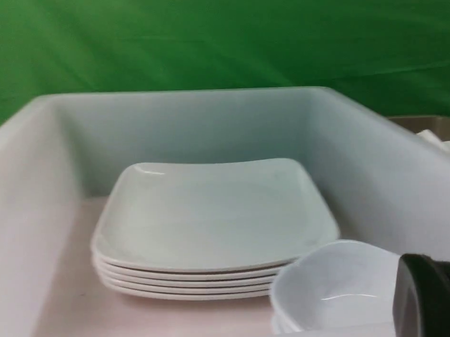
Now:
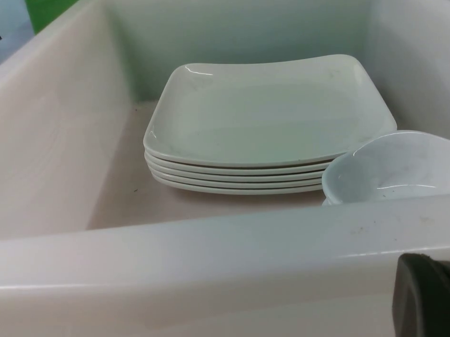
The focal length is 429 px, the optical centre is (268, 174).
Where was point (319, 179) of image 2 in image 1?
[269, 285]
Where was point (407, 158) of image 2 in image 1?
[348, 267]
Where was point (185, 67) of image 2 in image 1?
[137, 167]
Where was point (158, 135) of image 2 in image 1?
[108, 238]
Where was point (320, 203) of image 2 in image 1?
[268, 305]
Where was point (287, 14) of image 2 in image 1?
[235, 119]
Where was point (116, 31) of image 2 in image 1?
[69, 130]
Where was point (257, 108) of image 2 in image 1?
[207, 208]
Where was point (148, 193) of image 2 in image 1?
[94, 299]
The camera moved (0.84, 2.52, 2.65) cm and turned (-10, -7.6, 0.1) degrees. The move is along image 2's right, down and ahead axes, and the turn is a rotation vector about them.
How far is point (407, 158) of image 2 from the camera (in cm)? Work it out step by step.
In image 1: (348, 267)
Lens distortion: small
Without the rotation = (348, 267) rotated by (10, 7.6, -0.1) degrees = (406, 192)
Disparity in y = 192 - 158 = 34 px
Pixels from centre = 192 - 174 = 18 px
Depth = (focal length * move down - pixels from centre * move ahead) / disparity = (429 * 2.52 - 18 * 2.65) / 34 = (1081.08 - 47.7) / 34 = 1033.38 / 34 = 30.4 cm
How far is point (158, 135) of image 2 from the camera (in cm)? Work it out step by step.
In image 1: (108, 238)
Lens distortion: small
Without the rotation = (108, 238) rotated by (10, 7.6, -0.1) degrees = (172, 162)
Disparity in y = 162 - 135 = 27 px
Pixels from centre = 162 - 174 = -12 px
Depth = (focal length * move down - pixels from centre * move ahead) / disparity = (429 * 2.52 - (-12) * 2.65) / 27 = (1081.08 - (-31.8)) / 27 = 1112.88 / 27 = 41.2 cm
